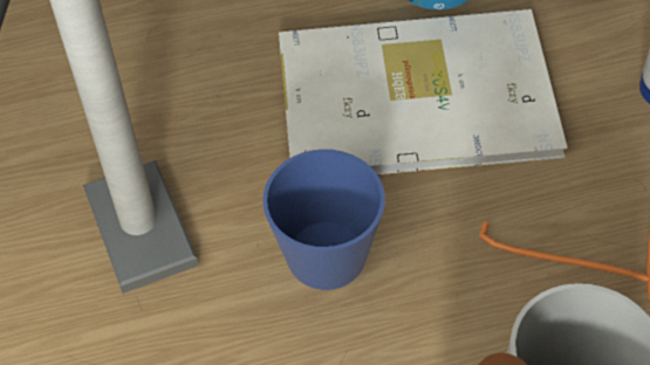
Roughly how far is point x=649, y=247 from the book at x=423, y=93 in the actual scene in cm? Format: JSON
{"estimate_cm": 21.0}
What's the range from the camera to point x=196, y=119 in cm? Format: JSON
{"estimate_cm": 94.5}
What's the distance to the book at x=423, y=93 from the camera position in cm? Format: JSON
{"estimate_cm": 93.8}
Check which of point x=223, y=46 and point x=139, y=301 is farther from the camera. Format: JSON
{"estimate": "point x=223, y=46"}
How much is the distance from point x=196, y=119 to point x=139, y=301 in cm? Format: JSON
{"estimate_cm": 16.9}
